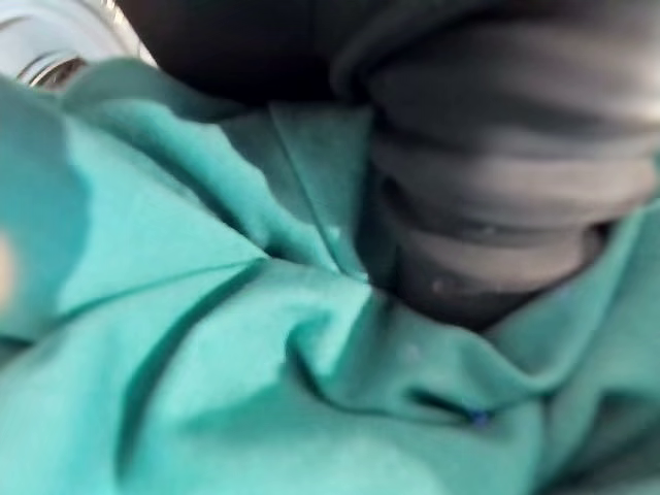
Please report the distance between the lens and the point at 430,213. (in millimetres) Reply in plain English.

The point at 430,213 appears at a camera distance of 69 mm.

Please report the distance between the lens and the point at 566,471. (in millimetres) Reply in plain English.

The point at 566,471 appears at a camera distance of 68 mm.

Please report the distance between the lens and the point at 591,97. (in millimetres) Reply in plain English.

The point at 591,97 appears at a camera distance of 47 mm.

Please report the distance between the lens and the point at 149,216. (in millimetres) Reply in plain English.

The point at 149,216 appears at a camera distance of 71 mm.

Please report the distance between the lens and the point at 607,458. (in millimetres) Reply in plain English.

The point at 607,458 appears at a camera distance of 67 mm.

